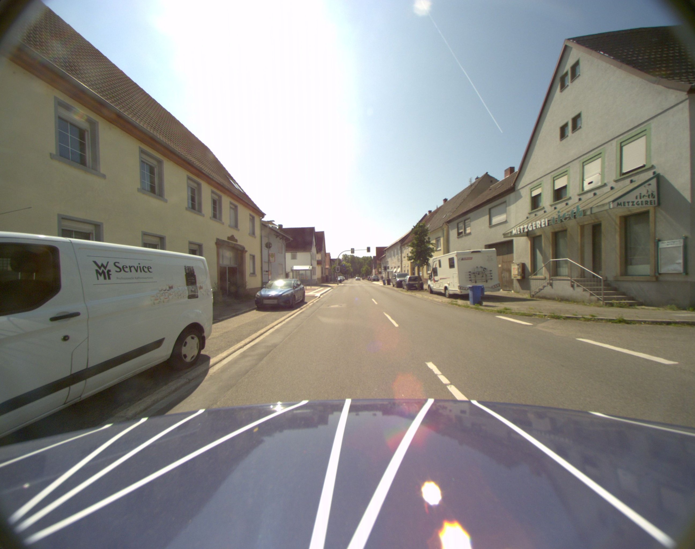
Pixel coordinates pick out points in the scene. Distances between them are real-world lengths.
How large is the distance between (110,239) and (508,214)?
69.0 feet

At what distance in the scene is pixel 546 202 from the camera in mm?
13515

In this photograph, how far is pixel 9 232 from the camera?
17.6ft

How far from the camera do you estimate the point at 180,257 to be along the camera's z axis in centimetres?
1053

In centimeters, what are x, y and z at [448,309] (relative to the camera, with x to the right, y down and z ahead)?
(466, 151, 1146)

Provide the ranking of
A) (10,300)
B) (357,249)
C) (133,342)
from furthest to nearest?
1. (357,249)
2. (133,342)
3. (10,300)

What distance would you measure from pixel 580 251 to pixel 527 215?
4575 millimetres

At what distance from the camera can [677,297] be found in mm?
7905

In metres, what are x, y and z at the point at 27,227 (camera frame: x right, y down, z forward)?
(-7.44, -1.15, 5.65)

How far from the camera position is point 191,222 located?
1133 cm

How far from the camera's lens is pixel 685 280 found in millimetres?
7733

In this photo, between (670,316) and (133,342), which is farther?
(670,316)

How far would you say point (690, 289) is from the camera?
25.0ft

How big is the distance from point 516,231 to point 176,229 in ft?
56.1

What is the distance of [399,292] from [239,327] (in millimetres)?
17216

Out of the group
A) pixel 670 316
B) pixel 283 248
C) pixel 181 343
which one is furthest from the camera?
pixel 283 248

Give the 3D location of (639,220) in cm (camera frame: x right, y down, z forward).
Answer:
(1125, -218, 944)

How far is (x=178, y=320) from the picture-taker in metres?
3.88

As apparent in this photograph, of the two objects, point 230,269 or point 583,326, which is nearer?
point 583,326

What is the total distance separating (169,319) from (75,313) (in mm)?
1259

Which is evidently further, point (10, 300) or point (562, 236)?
point (562, 236)

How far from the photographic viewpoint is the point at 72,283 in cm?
249

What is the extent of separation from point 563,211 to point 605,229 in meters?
2.09
